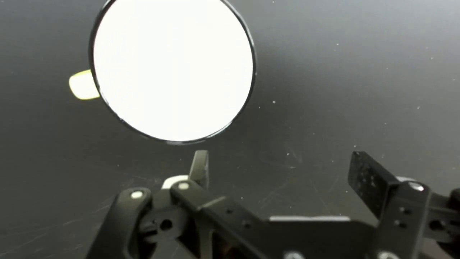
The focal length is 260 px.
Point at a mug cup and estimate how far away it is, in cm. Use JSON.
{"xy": [174, 72], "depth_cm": 15.3}
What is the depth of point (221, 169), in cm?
28.1
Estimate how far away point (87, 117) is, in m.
0.253
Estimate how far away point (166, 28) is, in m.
0.145
